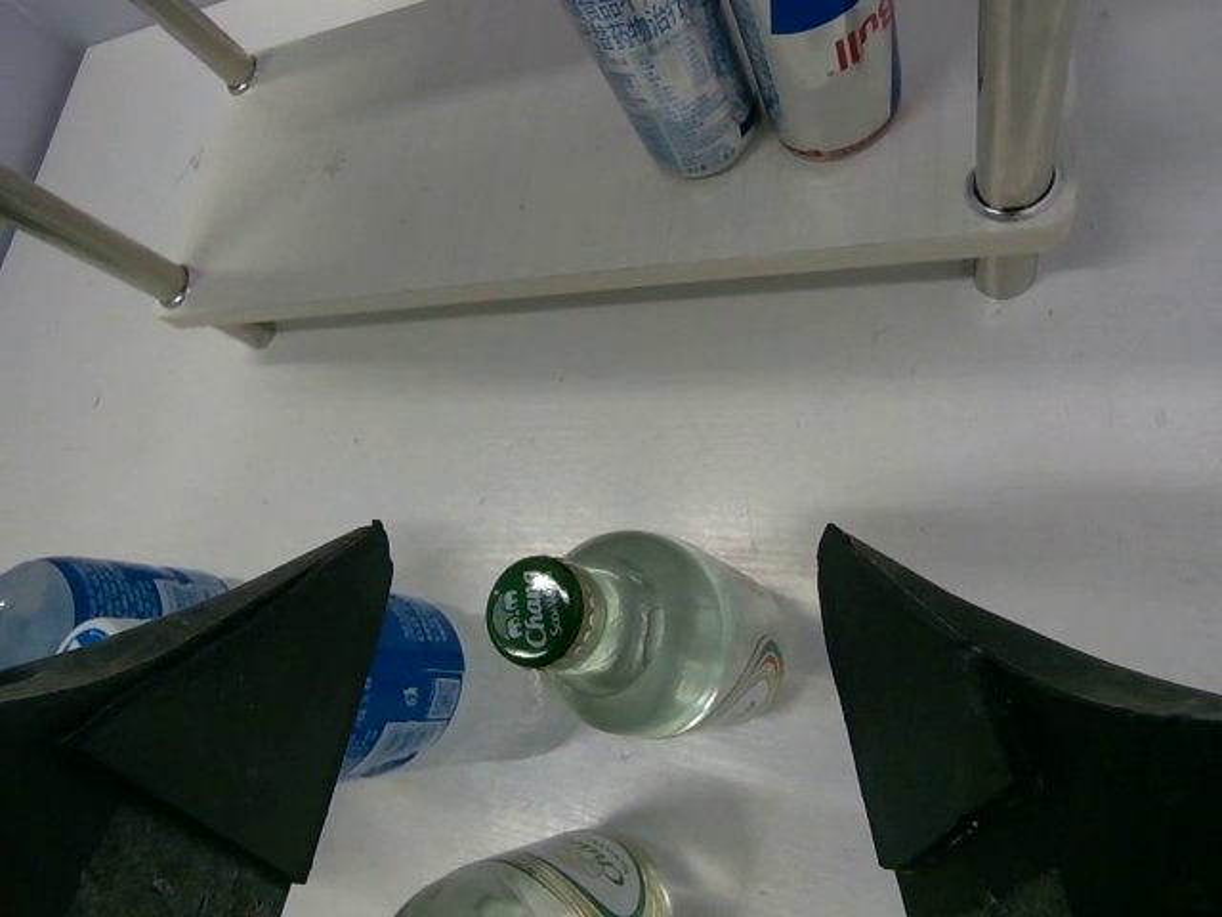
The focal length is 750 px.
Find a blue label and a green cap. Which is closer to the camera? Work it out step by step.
Blue label: at (413, 686), depth ≈ 24.2 cm
Green cap: at (537, 602), depth ≈ 18.1 cm
Depths: 18.1 < 24.2
Closer: green cap
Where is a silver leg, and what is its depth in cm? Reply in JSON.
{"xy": [1024, 33], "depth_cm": 19.4}
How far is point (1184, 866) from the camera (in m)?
0.05
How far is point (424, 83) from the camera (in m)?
0.42
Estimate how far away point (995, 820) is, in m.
0.07
